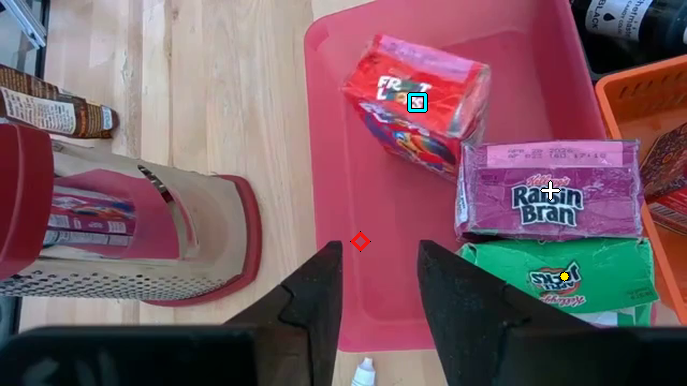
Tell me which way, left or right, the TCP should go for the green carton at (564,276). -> Right.
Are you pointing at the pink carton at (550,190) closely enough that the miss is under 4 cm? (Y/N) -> N.
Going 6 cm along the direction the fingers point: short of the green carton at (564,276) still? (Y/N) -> N.
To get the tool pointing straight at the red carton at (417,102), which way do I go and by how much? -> 2.8 cm to the right, then 3.6 cm up.
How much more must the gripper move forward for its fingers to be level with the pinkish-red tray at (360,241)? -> Around 17.2 cm.
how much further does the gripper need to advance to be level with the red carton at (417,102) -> Around 10.0 cm.
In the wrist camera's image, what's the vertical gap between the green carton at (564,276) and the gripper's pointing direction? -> 2.8 cm down.
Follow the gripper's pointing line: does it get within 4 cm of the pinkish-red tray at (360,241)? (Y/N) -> N.
